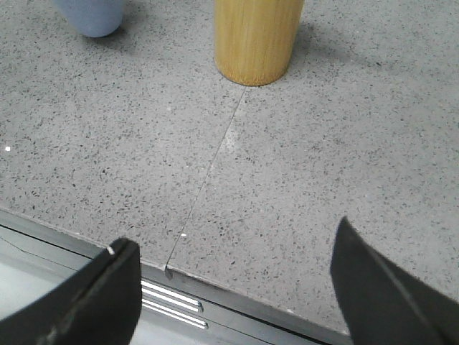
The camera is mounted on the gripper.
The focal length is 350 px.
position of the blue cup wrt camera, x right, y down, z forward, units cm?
-13.0, -14.3, 35.1
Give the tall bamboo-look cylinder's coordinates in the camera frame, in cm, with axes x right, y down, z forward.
2.4, -11.4, 30.3
